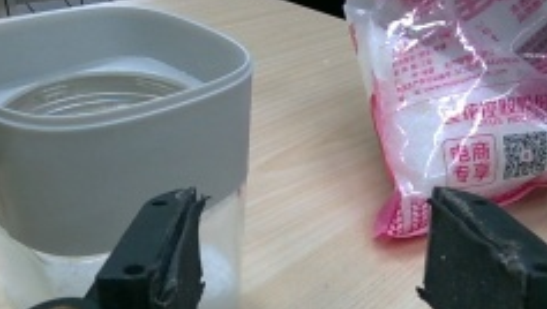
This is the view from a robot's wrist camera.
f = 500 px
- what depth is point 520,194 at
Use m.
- Around 0.263m
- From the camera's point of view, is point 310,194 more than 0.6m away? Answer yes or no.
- No
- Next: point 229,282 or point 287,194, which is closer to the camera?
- Point 229,282
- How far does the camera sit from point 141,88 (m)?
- Around 0.168m
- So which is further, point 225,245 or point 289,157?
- Point 289,157
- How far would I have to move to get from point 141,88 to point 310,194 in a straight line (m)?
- Around 0.124m
